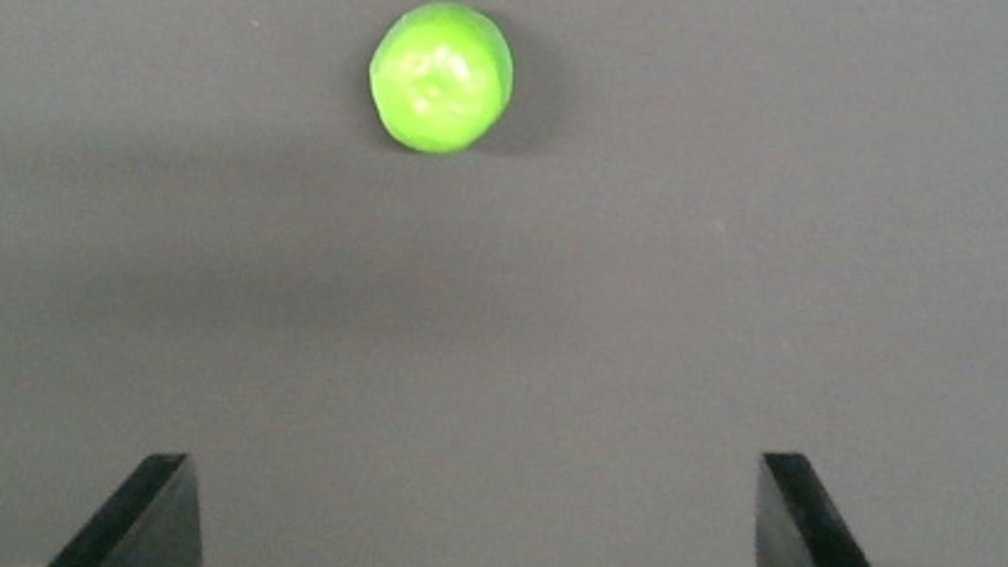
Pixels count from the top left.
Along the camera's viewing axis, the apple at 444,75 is 18.7 inches out.
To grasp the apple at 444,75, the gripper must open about 3.0 inches.
